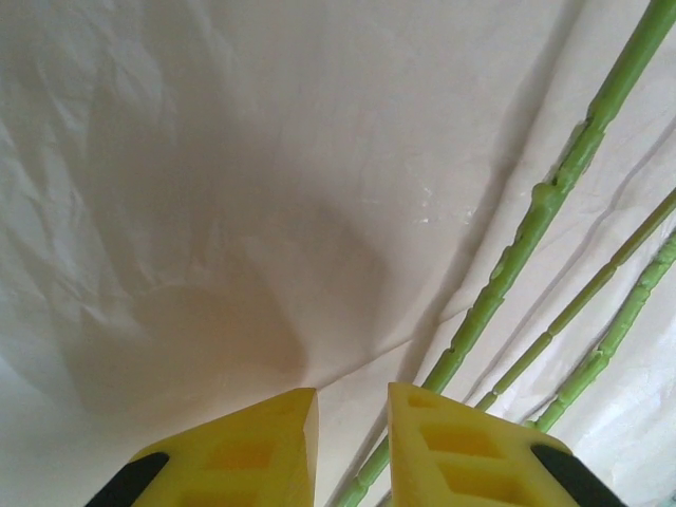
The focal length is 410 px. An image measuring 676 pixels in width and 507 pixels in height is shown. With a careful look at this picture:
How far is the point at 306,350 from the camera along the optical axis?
95 millimetres

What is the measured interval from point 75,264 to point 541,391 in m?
0.152

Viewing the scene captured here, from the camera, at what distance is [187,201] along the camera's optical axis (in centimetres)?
6.8

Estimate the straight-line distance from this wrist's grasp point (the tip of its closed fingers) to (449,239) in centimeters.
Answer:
4.4

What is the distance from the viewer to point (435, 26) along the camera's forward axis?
0.069 meters

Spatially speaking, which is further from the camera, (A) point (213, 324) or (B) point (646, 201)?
(B) point (646, 201)

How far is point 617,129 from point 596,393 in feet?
0.393

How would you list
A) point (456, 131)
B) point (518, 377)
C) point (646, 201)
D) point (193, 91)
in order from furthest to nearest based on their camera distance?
point (518, 377), point (646, 201), point (456, 131), point (193, 91)

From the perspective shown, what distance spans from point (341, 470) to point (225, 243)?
89 millimetres

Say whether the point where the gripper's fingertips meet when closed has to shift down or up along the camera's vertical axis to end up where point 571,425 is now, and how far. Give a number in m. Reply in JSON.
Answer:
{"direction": "down", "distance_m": 0.040}

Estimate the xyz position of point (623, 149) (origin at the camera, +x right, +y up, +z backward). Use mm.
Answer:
(71, 26, -102)

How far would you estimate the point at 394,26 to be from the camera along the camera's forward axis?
0.067 metres

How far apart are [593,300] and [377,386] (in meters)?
0.077

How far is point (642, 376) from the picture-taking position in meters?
0.180

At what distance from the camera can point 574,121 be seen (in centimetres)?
9.1

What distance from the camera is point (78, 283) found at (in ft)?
0.223

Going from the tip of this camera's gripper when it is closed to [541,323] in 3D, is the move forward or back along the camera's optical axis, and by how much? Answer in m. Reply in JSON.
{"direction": "forward", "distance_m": 0.034}

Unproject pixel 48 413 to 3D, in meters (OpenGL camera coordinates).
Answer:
(-0.056, -0.031, -0.078)

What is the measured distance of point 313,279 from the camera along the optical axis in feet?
0.281

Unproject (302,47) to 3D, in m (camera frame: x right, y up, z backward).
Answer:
(-0.006, 0.032, -0.063)

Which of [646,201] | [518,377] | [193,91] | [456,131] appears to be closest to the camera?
[193,91]

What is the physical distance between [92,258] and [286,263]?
0.033 meters

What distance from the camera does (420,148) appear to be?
80mm

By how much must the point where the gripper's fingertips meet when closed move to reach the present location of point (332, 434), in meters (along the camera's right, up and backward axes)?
(-0.004, -0.016, -0.022)

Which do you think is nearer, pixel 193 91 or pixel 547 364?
pixel 193 91

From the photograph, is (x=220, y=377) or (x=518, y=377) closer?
(x=220, y=377)
